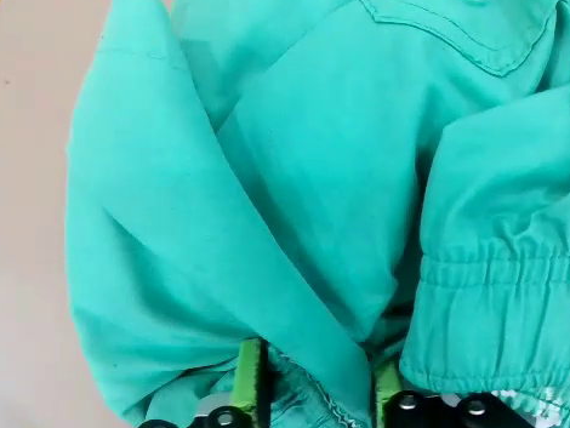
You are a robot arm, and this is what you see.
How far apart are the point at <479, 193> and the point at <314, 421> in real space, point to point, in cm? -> 8.6
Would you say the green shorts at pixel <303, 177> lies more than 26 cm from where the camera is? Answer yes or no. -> no
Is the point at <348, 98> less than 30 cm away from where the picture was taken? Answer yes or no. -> yes
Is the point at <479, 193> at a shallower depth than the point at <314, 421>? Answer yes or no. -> yes
